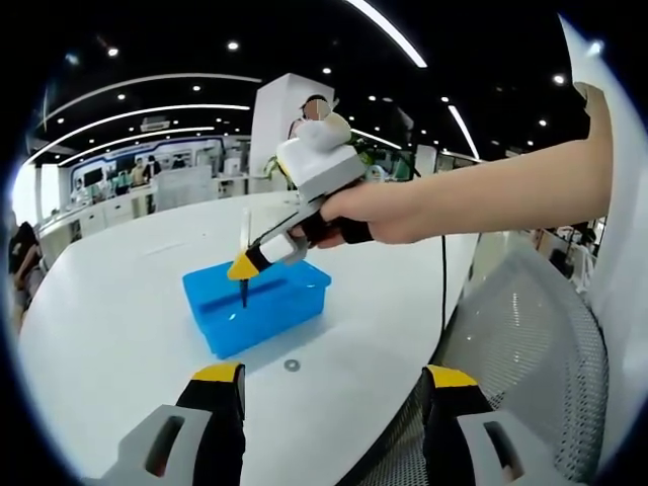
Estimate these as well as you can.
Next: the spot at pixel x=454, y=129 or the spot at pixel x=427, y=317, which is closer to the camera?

the spot at pixel x=427, y=317

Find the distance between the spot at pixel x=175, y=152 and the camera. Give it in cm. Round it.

roughly 323 cm

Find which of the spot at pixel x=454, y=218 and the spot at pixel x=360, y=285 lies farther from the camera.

the spot at pixel x=360, y=285

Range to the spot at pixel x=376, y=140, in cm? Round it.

roughly 404 cm

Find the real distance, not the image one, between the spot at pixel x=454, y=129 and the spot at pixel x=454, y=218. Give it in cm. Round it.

roughly 477 cm

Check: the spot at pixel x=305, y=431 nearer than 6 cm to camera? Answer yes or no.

no

